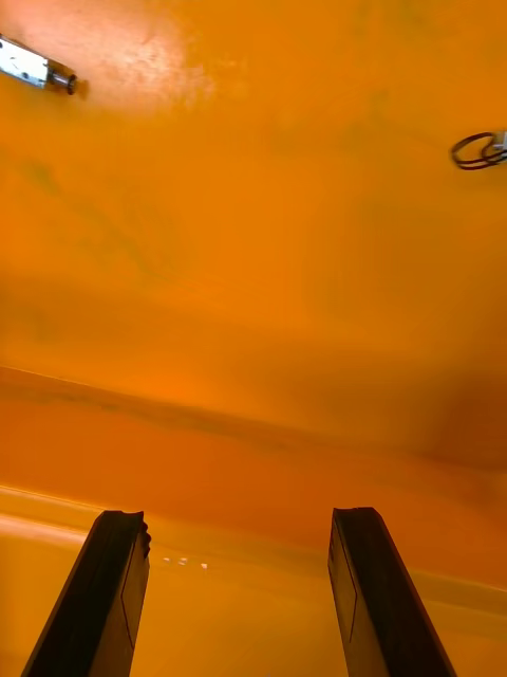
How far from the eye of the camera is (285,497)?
182mm

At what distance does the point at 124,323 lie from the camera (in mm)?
197

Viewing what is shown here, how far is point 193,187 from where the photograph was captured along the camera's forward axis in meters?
0.169

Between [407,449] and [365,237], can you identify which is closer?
[365,237]

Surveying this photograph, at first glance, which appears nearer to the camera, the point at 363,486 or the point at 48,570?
the point at 363,486

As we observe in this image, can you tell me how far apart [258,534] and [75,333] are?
12.4cm

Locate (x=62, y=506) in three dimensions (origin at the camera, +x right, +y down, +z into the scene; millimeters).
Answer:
(-70, 69, 160)

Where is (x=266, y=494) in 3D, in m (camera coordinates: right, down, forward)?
(0.010, 0.073, 0.181)

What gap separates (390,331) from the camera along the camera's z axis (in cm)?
18.9

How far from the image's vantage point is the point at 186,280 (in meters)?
0.186

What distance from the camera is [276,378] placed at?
204 mm

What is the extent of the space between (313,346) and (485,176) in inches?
3.86

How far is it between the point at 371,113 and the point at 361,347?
3.85 inches

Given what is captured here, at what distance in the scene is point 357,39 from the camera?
14.4 cm

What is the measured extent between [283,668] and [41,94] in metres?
0.390

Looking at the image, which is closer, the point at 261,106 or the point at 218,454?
the point at 261,106

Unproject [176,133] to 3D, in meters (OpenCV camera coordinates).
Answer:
(-0.026, -0.076, 0.161)

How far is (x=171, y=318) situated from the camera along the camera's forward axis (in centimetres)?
19.4

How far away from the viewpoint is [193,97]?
155mm

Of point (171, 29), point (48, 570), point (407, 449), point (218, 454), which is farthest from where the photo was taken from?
point (48, 570)

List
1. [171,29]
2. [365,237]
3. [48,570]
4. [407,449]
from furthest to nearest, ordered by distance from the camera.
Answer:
[48,570]
[407,449]
[365,237]
[171,29]

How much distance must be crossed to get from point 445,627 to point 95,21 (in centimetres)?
27.5

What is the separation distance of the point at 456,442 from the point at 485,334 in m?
0.062
